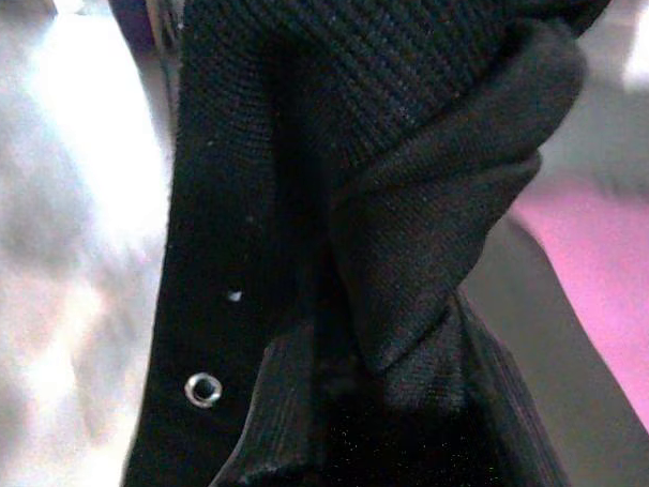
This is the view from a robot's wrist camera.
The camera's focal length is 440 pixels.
In the actual world, the point at (344, 381) is how far from the point at (96, 250)? Answer: 1190 millimeters
Which object lies further away from the lens, the point at (592, 299) or the point at (434, 66)? Answer: the point at (592, 299)
What's the range from the camera to the point at (344, 381)? Answer: 61 millimeters
Can you tell me whether the point at (307, 323) or the point at (90, 315) is closer to the camera? Answer: the point at (307, 323)
What's the length of the vector from the point at (592, 299) to the point at (253, 63)? Answer: 621 millimeters
